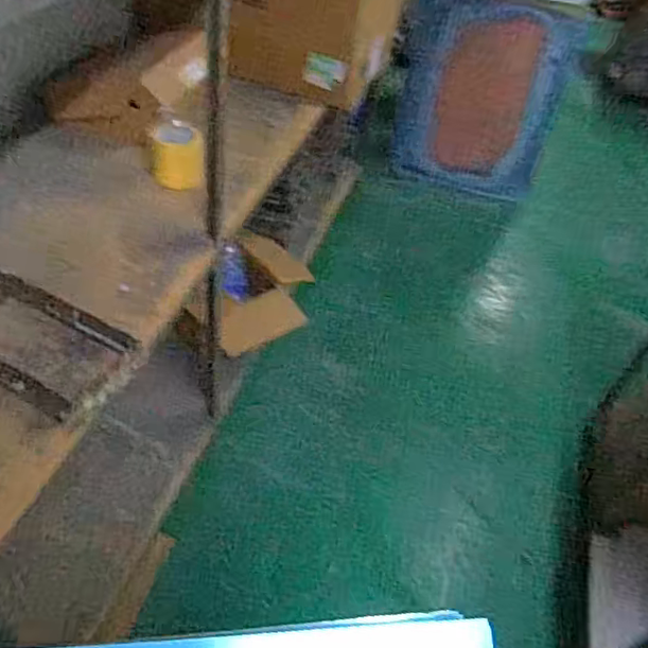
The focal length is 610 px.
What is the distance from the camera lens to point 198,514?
1.581 m

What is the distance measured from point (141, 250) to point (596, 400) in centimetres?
135.9

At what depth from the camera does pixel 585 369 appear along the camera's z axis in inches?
79.02

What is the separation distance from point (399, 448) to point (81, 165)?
106.4 cm

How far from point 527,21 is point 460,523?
201.1 centimetres

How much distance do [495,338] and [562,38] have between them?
1.295 meters

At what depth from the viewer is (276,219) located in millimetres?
1952

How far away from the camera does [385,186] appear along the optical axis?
267.6cm

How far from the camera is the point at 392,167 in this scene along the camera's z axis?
2.691 meters

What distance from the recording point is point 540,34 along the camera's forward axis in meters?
2.561

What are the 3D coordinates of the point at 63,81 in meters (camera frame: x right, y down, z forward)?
(-0.613, -0.569, 1.432)

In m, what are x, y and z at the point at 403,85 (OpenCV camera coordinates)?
(0.327, -0.994, 2.602)

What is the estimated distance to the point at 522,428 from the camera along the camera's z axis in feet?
5.804

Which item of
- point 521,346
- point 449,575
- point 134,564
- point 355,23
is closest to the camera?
point 134,564

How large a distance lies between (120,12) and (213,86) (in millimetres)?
709

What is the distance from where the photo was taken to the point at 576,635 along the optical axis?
1415 mm

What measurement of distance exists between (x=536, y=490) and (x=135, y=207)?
1209mm

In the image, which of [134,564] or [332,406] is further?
[332,406]

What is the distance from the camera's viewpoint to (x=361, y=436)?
5.642 feet

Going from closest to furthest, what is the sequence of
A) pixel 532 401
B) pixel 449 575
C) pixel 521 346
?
pixel 449 575
pixel 532 401
pixel 521 346

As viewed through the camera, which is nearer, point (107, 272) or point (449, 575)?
point (107, 272)

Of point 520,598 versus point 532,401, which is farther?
point 532,401

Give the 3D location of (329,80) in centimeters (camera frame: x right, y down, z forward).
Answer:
(1.2, -67.7, 172.5)
